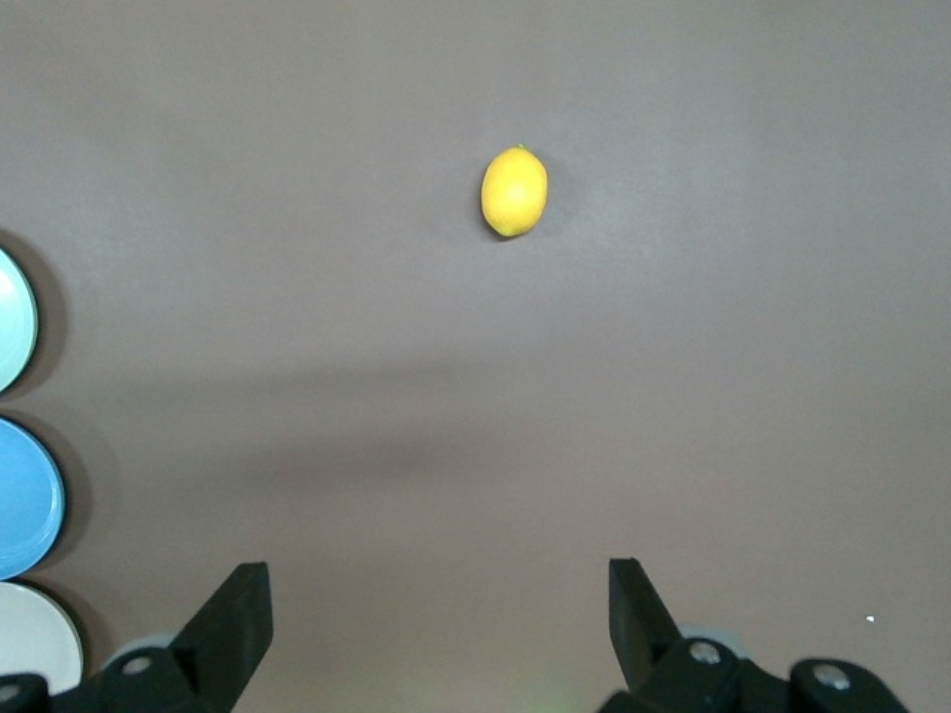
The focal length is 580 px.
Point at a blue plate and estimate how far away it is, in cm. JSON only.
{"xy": [31, 483], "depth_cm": 63.5}
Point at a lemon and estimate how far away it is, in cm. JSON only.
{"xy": [516, 177], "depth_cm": 53.8}
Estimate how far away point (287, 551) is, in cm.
65.4
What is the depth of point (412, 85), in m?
0.580
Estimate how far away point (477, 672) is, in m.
0.672
